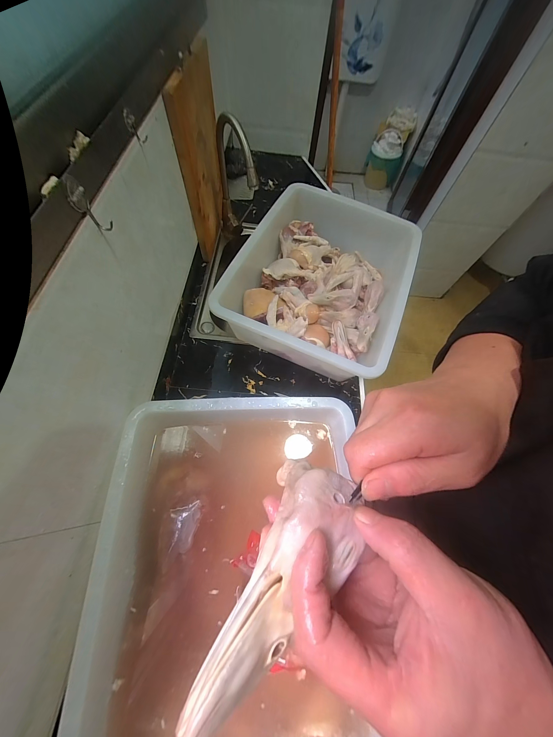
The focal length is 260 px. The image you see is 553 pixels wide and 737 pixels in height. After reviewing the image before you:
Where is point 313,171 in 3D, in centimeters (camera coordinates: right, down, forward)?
(15.5, -82.4, 107.0)

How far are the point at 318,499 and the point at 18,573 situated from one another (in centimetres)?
31.6

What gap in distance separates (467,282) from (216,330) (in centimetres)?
160.7

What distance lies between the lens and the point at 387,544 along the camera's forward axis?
133 millimetres

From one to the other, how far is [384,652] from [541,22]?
3.393ft

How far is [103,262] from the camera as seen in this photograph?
32.8 centimetres

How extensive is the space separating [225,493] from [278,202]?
26.65 inches

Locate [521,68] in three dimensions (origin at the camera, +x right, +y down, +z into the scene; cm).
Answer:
(56.5, -69.3, 59.0)

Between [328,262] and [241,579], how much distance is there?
2.468 ft

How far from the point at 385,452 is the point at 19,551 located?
1.134 feet

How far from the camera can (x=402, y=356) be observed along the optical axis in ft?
4.81

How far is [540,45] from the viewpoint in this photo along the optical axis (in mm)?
551

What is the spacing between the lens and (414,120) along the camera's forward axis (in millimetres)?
1266

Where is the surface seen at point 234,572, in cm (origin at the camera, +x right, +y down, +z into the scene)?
(-6.5, 31.4, 39.4)

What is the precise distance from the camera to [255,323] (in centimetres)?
50.8

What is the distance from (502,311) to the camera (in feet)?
0.81

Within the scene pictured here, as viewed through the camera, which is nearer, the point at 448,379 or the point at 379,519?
the point at 379,519

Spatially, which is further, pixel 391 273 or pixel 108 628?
pixel 391 273

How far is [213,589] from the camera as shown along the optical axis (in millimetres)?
382

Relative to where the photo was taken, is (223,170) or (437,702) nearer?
(437,702)

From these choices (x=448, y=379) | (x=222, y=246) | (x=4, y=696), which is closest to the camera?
(x=448, y=379)

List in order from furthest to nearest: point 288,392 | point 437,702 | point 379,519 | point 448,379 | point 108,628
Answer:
point 288,392 > point 108,628 > point 448,379 > point 379,519 > point 437,702

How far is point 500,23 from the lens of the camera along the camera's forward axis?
1.907 ft
